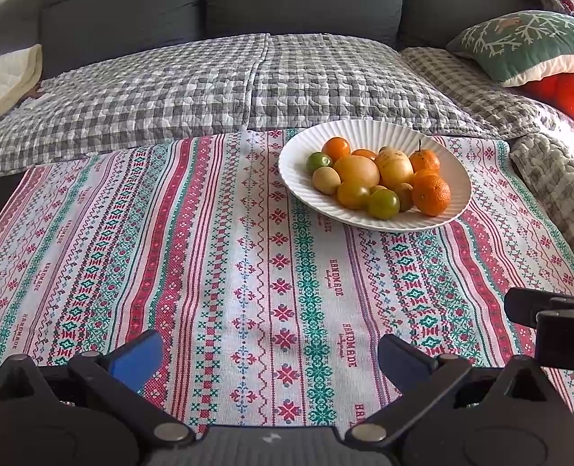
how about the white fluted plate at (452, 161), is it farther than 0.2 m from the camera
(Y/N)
Y
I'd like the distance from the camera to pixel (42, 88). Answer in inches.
around 29.5 in
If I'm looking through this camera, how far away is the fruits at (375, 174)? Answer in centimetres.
around 32.8 cm
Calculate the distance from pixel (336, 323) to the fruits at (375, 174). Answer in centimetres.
around 15.8 cm
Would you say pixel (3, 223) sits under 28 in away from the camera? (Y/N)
Y
